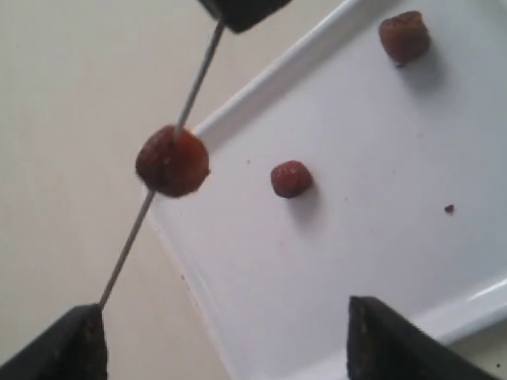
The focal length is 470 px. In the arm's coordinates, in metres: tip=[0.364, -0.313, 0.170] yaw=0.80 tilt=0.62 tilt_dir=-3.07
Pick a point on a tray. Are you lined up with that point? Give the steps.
Tray: at (397, 144)
Where the gripper would land if lowered straight down: (366, 273)
Error right in the image ≈ 0.019 m
Error up in the image ≈ 0.075 m
Image right, in the arm's axes = (cos(yaw), sin(yaw)) = (cos(0.80), sin(0.80)) = (0.697, 0.717)
Image up, in the arm's axes = (-sin(yaw), cos(yaw)) = (-0.717, 0.697)
Move = error right × image right + error up × image up = 0.019 × (0.697, 0.717) + 0.075 × (-0.717, 0.697) = (-0.041, 0.066) m
Target = tip + move = (0.364, -0.313) + (-0.041, 0.066) = (0.323, -0.247) m
Distance to move = √((-0.041)² + 0.066²) = 0.078 m
Lined up (within 0.02 m)? 0.078 ≥ 0.02, so no
